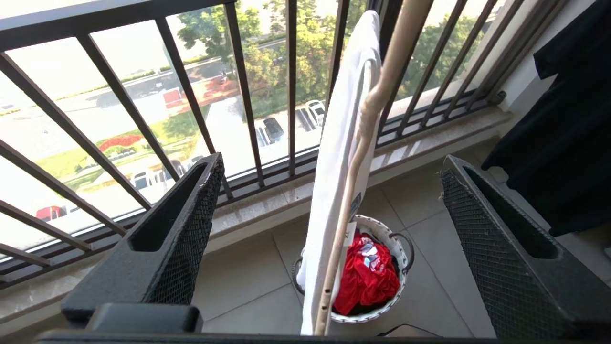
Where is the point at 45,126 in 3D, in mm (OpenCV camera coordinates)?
(-497, -96, 577)

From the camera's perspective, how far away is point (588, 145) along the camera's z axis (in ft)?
2.449

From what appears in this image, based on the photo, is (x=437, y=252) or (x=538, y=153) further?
(x=437, y=252)

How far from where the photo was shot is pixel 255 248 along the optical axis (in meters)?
1.241

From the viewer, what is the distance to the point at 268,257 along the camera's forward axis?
1.235m

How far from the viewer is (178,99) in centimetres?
66.2

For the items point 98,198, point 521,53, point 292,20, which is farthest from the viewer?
point 521,53

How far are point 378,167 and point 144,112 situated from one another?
2.795 ft

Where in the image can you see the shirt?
(333,158)

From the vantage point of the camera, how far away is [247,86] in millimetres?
692

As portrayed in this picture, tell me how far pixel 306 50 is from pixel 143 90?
1.171ft

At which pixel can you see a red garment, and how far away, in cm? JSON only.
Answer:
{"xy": [364, 279], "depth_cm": 98.1}

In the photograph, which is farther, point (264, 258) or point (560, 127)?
point (264, 258)

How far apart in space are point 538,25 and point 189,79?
1103 millimetres

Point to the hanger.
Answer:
[376,96]

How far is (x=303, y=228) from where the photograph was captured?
4.226 feet

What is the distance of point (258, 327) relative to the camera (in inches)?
44.99

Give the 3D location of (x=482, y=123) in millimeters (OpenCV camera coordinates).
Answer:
(737, -230, 1317)

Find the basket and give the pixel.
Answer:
(398, 239)

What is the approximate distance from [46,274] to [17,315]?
4.68 inches

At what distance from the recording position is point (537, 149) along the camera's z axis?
2.827ft
